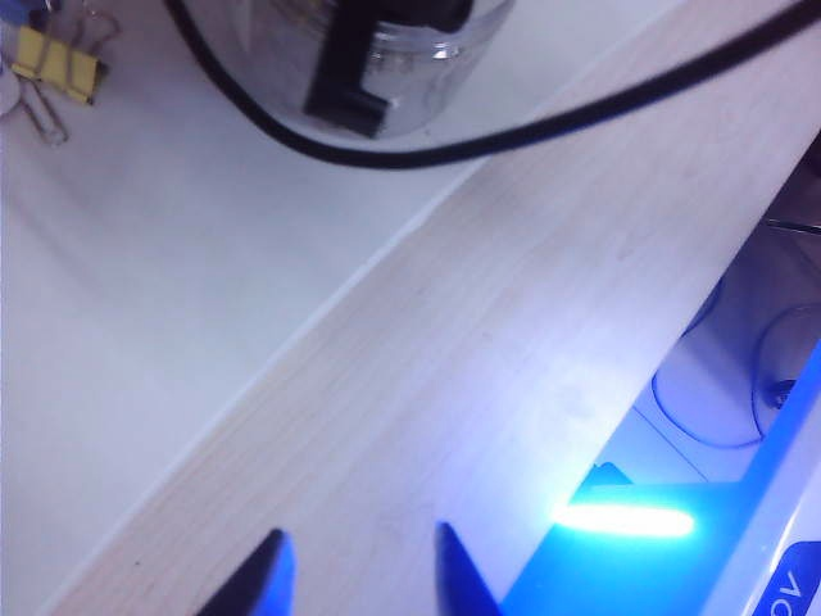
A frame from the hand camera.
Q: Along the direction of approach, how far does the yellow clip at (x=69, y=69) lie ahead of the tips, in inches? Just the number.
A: 5.9
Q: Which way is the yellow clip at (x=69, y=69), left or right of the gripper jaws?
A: left
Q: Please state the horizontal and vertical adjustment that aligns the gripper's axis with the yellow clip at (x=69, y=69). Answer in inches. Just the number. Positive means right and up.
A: (-4.4, 2.1)
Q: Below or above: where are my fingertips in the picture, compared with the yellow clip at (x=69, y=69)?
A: below
